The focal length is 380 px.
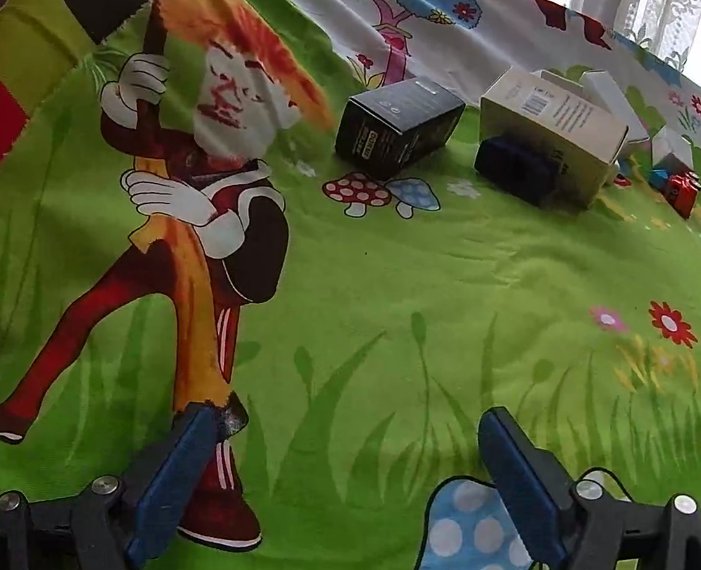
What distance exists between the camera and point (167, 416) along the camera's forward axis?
0.339 feet

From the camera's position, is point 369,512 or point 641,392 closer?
point 369,512

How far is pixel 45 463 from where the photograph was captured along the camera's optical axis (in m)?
0.07

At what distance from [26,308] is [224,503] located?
90 mm

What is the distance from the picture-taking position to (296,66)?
207mm

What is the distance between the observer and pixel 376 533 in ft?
0.31

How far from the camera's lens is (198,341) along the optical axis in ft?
0.40

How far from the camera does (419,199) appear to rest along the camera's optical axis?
207mm

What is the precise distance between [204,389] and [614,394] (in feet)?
0.54

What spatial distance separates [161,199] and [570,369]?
0.588ft

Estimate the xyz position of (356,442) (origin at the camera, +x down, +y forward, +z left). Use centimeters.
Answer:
(5.1, 11.6, -0.2)

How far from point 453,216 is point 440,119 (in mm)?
67

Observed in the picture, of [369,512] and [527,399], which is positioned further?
[527,399]

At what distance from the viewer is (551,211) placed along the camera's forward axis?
216 mm

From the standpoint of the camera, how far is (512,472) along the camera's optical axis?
0.279 ft

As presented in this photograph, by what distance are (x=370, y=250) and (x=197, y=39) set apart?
0.13 metres

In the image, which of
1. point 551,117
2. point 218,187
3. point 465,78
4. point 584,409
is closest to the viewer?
point 584,409

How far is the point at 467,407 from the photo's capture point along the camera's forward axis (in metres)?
0.13

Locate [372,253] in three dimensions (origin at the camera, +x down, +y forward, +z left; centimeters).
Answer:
(-1.5, 17.6, -1.0)

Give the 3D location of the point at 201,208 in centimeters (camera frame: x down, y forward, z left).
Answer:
(-3.1, 14.4, 6.0)

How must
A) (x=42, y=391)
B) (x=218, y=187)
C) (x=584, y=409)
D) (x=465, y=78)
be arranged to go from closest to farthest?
(x=42, y=391) → (x=584, y=409) → (x=218, y=187) → (x=465, y=78)

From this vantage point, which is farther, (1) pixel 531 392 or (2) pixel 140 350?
(1) pixel 531 392

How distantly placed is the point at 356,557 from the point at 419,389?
0.06m
